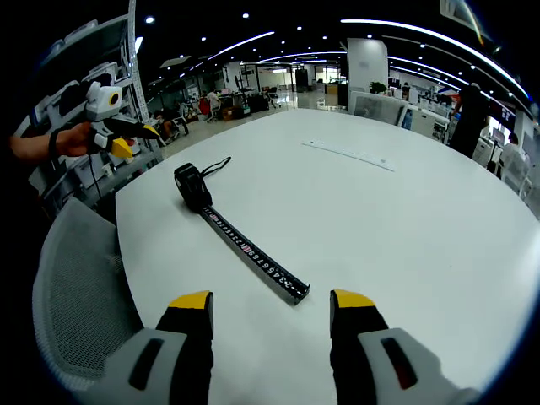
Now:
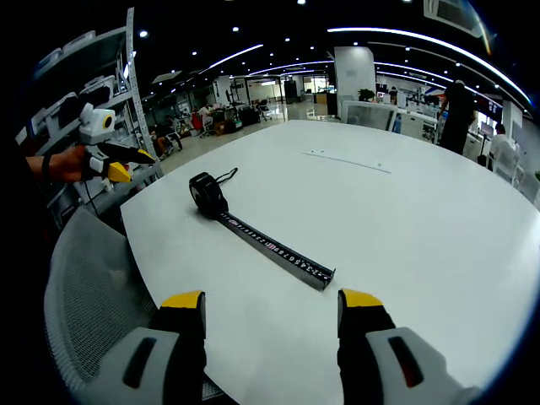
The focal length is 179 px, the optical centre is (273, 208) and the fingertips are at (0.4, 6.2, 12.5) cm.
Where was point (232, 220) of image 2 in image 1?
[213, 215]
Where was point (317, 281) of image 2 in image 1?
[290, 294]
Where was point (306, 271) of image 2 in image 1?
[279, 282]
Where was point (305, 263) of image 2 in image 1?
[278, 273]
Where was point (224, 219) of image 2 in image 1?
[206, 214]
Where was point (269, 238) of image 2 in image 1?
[246, 238]
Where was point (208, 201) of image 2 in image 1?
[191, 194]
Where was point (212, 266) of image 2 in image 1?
[188, 263]
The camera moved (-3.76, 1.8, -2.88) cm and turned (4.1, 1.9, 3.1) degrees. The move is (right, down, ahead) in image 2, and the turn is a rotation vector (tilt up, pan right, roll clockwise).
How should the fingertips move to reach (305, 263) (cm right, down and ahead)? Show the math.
Match in image 1: (278, 273)
Lens distortion: small
With the camera's turn undone = (278, 273) rotated by (-4.1, -1.9, -3.1) degrees = (276, 288)
Disparity in x = 276 - 305 = -29 px
Pixels from centre = 276 - 273 = 3 px
Depth = (focal length · move right - pixels from centre · move ahead) / disparity = (179 · (-3.76) - 3 · (-2.88)) / (-29) = (-673.04 - (-8.64)) / (-29) = -664.4 / (-29) = 22.9 cm
Right of the camera ≈ 4.3 cm
Down from the camera ≈ 7.4 cm
Offset = (right, down, depth) - fingertips = (4.3, 7.4, 22.9) - (0.4, 6.2, 12.5) = (3.9, 1.2, 10.4) cm
Is that point where the fingertips would close? no
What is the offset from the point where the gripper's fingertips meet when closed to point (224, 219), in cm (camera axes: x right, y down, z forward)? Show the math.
Match in image 1: (206, 214)
Lens distortion: too large to triangulate
Depth by eye ≈ 33.4 cm
Right of the camera ≈ -9.2 cm
Down from the camera ≈ 2.2 cm
Offset = (right, down, depth) - fingertips = (-9.2, 2.2, 33.4) - (0.4, 6.2, 12.5) = (-9.6, -4.0, 20.9) cm
Is that point where the fingertips would close? no
